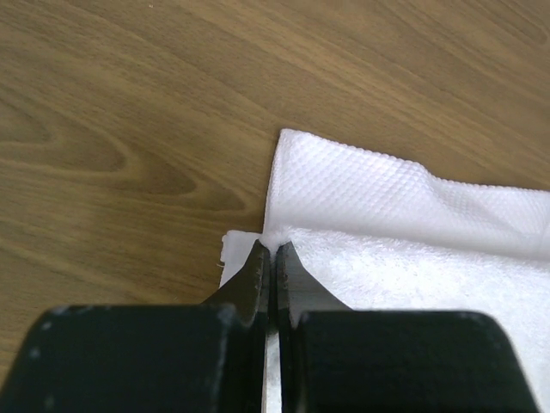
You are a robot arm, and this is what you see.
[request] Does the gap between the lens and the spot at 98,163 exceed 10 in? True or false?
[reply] False
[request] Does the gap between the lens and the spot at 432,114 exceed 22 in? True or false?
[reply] False
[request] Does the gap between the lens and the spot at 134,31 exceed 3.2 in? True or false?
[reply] True
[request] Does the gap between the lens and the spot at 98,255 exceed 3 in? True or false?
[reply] True
